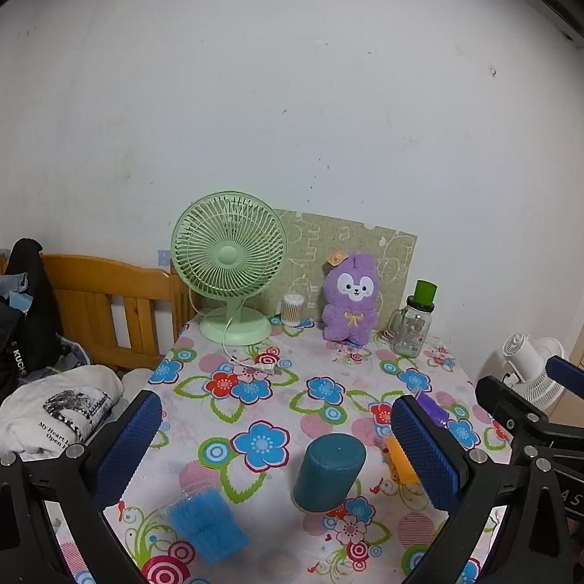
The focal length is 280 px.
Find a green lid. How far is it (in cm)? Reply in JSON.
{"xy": [425, 290], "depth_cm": 56.9}
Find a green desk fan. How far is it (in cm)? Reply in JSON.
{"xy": [227, 240], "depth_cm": 47.1}
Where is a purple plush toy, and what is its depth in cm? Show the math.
Pixel: (350, 285)
Endpoints: (348, 339), (352, 255)
Apparent size = sqrt((352 - 348)^2 + (339 - 255)^2) = 84 px
Physical size ≈ 20.6 cm
Distance from the camera = focal length * physical size / apparent size = 280 * 20.6 / 84 = 68.7 cm
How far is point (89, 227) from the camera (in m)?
0.669
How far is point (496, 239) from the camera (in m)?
0.621
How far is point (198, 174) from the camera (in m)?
0.613
